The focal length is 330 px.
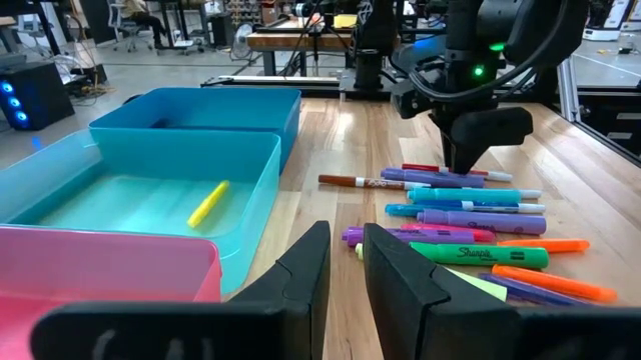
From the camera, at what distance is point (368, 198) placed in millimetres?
383

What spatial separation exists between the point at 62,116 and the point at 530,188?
3.627 meters

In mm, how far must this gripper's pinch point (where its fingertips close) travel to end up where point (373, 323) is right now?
158

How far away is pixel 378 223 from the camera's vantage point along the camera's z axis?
343mm

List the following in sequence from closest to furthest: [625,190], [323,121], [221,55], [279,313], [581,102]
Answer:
[279,313] → [625,190] → [323,121] → [581,102] → [221,55]

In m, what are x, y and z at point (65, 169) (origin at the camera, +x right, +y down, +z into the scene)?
(-0.301, -0.016, 0.375)

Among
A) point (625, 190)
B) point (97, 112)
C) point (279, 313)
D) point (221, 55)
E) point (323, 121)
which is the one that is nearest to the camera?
point (279, 313)

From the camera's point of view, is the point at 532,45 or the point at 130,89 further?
the point at 130,89

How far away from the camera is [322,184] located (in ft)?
1.343

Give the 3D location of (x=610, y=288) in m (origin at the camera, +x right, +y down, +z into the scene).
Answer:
(0.240, 0.088, 0.268)

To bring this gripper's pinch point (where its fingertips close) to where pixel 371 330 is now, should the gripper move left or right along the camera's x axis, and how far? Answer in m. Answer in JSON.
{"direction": "right", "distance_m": 0.025}

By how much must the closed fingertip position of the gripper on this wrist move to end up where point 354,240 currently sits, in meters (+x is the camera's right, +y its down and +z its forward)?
(0.019, 0.035, 0.197)

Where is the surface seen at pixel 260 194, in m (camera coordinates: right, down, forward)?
(-0.057, 0.011, 0.300)

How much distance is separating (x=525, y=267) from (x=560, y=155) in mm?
289

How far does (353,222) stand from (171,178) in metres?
0.243

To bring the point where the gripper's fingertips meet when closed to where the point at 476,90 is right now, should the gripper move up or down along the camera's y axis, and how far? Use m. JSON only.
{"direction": "up", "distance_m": 0.109}

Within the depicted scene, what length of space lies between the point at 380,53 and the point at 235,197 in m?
0.446

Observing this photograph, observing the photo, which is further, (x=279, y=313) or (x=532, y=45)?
(x=532, y=45)

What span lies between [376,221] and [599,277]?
0.655 ft

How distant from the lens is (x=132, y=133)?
39.0 centimetres

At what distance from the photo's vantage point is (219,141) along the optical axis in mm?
383

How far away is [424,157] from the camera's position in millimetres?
473

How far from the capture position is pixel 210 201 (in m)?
0.355

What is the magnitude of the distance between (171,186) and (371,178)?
9.78 inches

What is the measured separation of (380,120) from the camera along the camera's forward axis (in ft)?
1.975

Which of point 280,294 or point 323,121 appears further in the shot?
point 323,121

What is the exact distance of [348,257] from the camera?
299 mm
